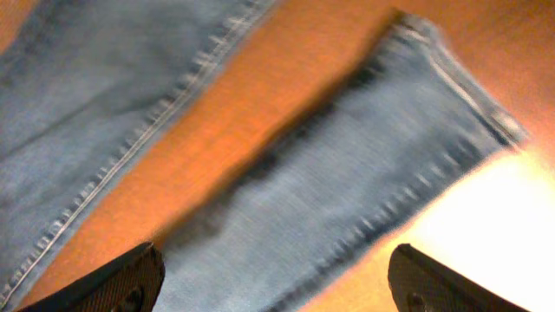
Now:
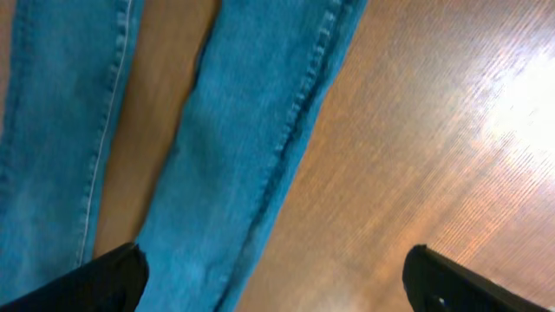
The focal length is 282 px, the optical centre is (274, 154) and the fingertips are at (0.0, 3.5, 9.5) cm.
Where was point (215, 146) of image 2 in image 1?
[256, 238]
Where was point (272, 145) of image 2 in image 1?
[316, 256]
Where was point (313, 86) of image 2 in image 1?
[386, 223]
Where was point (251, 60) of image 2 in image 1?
[337, 173]
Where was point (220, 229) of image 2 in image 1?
out of view
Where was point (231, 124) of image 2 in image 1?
[284, 222]
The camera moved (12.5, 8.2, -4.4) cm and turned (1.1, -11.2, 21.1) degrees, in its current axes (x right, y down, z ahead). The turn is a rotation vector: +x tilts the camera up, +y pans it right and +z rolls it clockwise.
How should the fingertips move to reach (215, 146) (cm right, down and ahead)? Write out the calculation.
Match in image 1: (256, 238)
Lens distortion: small
Without the rotation = (256, 238) rotated by (-1.1, 11.2, -21.1) degrees = (344, 236)
Shift in x = 344 - 215 = 129 px
Pixels from centre = 344 - 274 = 70 px
Depth = (focal length × move right - pixels from centre × move ahead) / shift = (282 × 12.5 - 70 × (-4.4)) / 129 = (3525 - (-308)) / 129 = 3833 / 129 = 29.7 cm
Right of the camera = (x - centre x) × depth / focal length = (215 - 274) × 29.7 / 282 = -6.2 cm
Down from the camera = (y - centre y) × depth / focal length = (146 - 154) × 29.7 / 282 = -0.8 cm
From the fingertips = (right, down, depth) - fingertips = (-6.2, -0.8, 29.7) - (0.0, 3.5, 9.5) = (-6.2, -4.3, 20.2) cm
Between the fingers? no
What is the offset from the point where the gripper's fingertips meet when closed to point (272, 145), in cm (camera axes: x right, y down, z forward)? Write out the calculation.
Match in image 1: (316, 256)
Lens distortion: small
Without the rotation = (316, 256) rotated by (-1.1, 11.2, -21.1) degrees = (412, 235)
Shift in x = 412 - 272 = 140 px
Pixels from centre = 412 - 274 = 138 px
Depth = (focal length × move right - pixels from centre × move ahead) / shift = (282 × 12.5 - 138 × (-4.4)) / 140 = (3525 - (-607.2)) / 140 = 4132.2 / 140 = 29.5 cm
Right of the camera = (x - centre x) × depth / focal length = (272 - 274) × 29.5 / 282 = -0.2 cm
Down from the camera = (y - centre y) × depth / focal length = (145 - 154) × 29.5 / 282 = -0.9 cm
From the fingertips = (right, down, depth) - fingertips = (-0.2, -0.9, 29.5) - (0.0, 3.5, 9.5) = (-0.2, -4.4, 20.0) cm
Between the fingers? no
